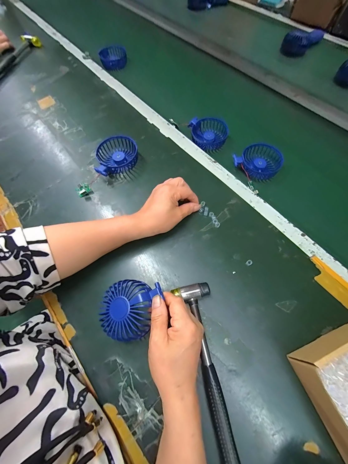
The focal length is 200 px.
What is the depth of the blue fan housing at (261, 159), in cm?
46.1
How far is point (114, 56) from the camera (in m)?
0.65
